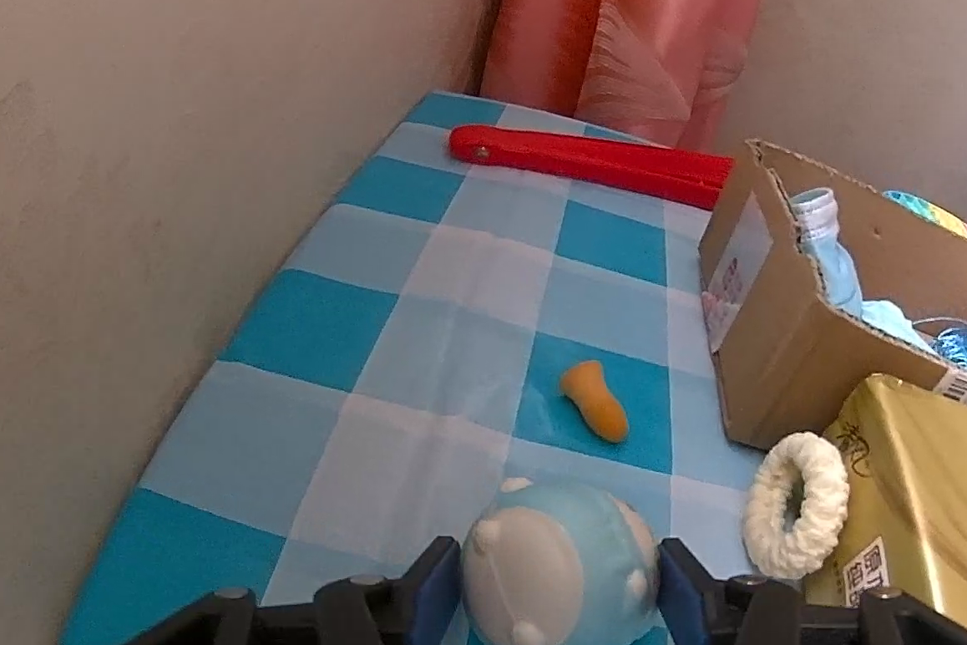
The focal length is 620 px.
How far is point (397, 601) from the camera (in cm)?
10.6
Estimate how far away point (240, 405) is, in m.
0.187
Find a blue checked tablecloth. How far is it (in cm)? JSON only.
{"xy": [367, 312], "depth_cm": 22.9}
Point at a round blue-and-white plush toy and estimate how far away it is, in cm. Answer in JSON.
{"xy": [559, 579], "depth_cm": 12.6}
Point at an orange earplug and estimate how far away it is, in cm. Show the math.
Position in the image: (596, 403)
Opposite edges: (574, 365), (614, 445)
Apparent span = sqrt((614 - 574)^2 + (445 - 365)^2) = 89 px
Physical span: about 3.1 cm
Distance from the camera = focal length * physical span / apparent span = 620 * 3.1 / 89 = 21.6 cm
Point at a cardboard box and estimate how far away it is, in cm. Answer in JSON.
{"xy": [809, 345], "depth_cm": 18.5}
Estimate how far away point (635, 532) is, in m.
0.139
